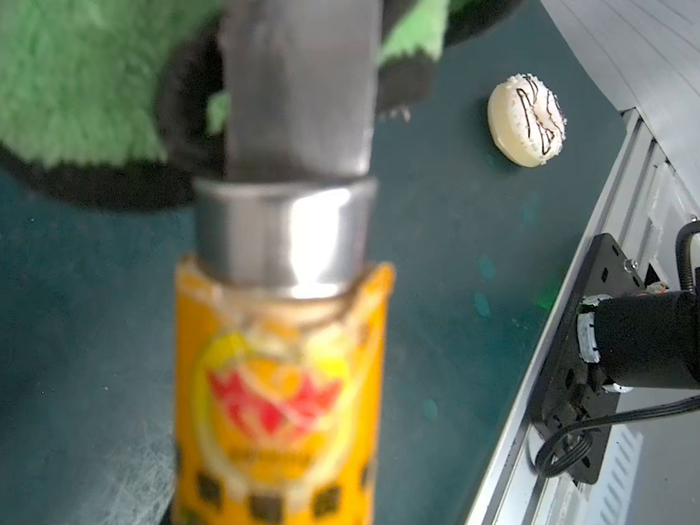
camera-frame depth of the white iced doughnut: 35.3 centimetres
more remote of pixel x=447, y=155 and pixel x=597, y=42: pixel x=597, y=42
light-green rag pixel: x=57, y=41
